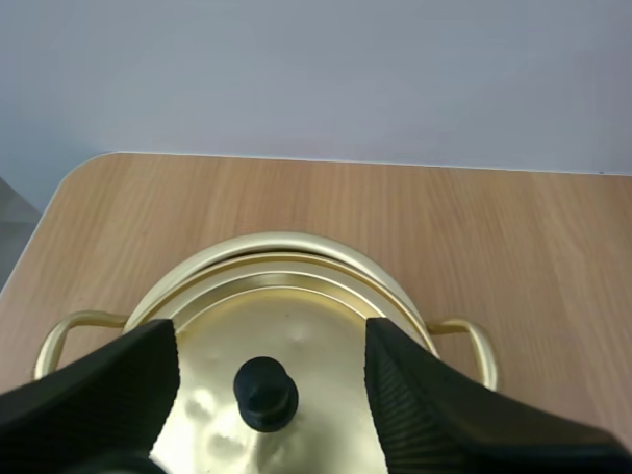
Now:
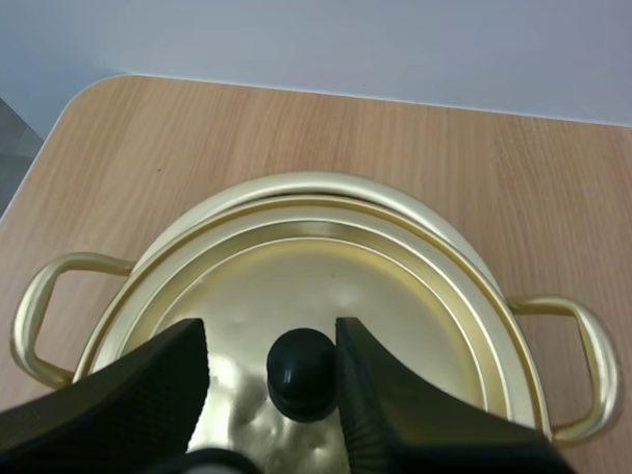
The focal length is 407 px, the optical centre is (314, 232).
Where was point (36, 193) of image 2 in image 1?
[37, 261]
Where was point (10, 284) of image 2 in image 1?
[15, 343]
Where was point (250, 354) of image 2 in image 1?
[223, 383]
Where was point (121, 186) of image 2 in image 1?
[111, 251]
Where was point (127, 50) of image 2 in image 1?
[113, 134]
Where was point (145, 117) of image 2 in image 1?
[130, 189]
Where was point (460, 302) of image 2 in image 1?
hidden
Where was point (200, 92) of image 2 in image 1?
[177, 164]
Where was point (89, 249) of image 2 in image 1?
[84, 307]
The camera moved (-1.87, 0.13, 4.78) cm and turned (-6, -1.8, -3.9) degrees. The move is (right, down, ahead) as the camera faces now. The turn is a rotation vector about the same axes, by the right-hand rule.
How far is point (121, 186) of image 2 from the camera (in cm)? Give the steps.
Same point in image 1: (111, 251)
Lens distortion: small
Corrected for the turn = (111, 251) rotated by (6, 1.8, 3.9) degrees = (127, 195)
Shift in y = 195 - 186 = 9 px, too small to triangulate
Depth ≈ 27.4 cm
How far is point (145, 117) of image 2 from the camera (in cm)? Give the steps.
Same point in image 1: (130, 189)
Lens distortion: small
Corrected for the turn = (130, 189) rotated by (6, 1.8, 3.9) degrees = (147, 134)
Shift in y = 134 - 117 = 17 px
Pixels from centre = 134 - 232 = -98 px
Depth = (focal length · move down - pixels from centre · move ahead) / shift = (407 · 0.13 - (-98) · 4.78) / 17 = (52.91 - (-468.44)) / 17 = 521.35 / 17 = 30.7 cm
